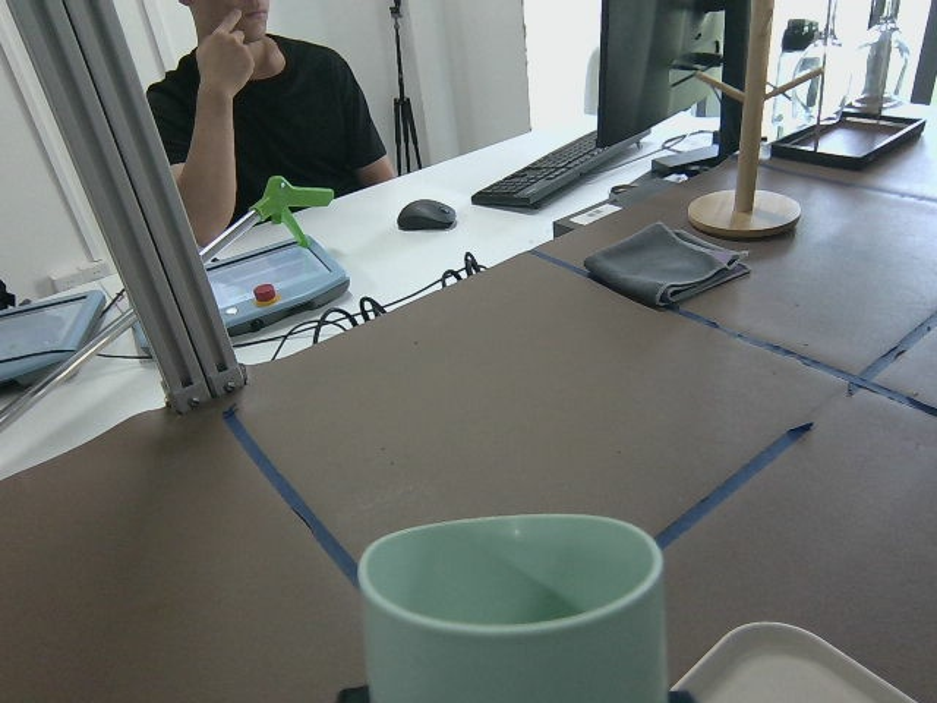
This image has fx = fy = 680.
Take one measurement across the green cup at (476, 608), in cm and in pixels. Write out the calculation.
Physical span ≈ 6.1 cm
Endpoints: (365, 608), (663, 608)
Span in pixels = 663 - 365 = 298 px
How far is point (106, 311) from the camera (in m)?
1.072
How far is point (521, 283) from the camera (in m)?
0.750
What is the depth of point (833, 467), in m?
0.460
